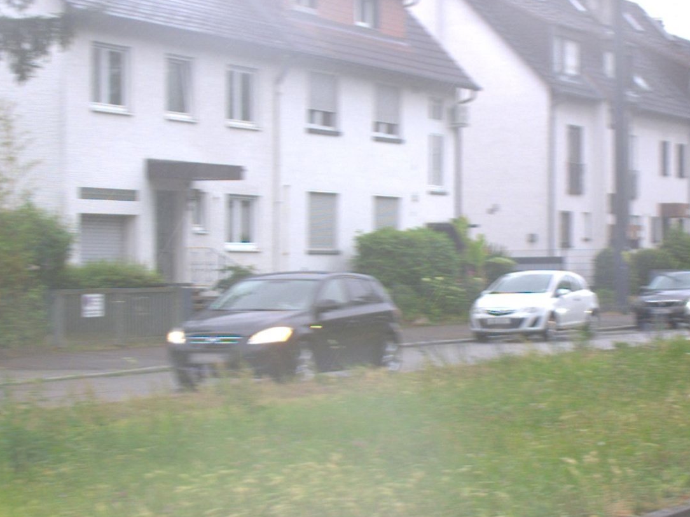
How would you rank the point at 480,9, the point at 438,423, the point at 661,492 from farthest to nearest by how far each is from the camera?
the point at 480,9
the point at 438,423
the point at 661,492

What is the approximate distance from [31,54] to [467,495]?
111ft

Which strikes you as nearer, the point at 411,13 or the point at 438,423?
the point at 438,423

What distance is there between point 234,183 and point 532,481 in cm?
3622

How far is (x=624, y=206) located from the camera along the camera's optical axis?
71.6 meters

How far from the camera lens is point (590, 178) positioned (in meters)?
69.7

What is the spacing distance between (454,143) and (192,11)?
15311mm

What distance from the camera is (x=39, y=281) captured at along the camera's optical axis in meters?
36.5

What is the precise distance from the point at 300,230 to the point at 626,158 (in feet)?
75.8

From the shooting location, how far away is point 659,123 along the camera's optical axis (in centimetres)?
7642

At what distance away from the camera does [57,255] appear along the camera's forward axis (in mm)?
40769

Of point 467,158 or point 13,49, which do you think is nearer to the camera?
point 13,49

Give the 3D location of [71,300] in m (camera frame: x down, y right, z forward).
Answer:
(0.70, -4.65, 36.92)

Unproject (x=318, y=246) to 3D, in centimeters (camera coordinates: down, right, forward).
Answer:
(-28, -64, 5198)

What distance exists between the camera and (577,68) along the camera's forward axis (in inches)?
2731

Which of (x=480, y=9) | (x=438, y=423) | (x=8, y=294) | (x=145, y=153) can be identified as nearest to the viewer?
(x=438, y=423)

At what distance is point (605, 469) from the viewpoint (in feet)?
42.4

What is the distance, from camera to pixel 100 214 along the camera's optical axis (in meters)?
43.6

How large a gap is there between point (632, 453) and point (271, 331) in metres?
14.3

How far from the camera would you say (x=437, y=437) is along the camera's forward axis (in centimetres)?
1356

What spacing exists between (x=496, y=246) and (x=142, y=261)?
55.5 feet

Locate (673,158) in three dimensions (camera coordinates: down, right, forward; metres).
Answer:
(-3.52, 11.66, 77.88)
